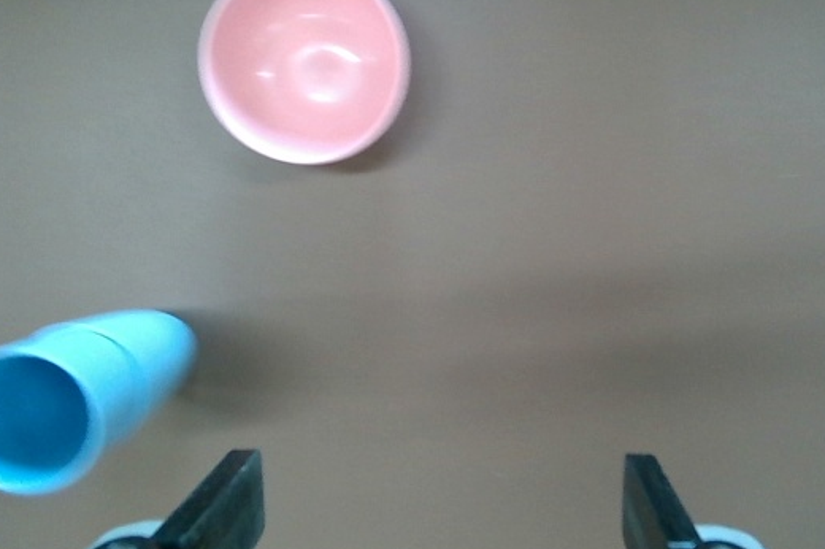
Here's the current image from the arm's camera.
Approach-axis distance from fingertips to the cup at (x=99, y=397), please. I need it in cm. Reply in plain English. 16.0 centimetres in the pointing direction.
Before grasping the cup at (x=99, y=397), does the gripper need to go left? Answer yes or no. yes
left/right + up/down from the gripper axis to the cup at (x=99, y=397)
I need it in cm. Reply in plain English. Go 19.7 centimetres left and 4.0 centimetres down.
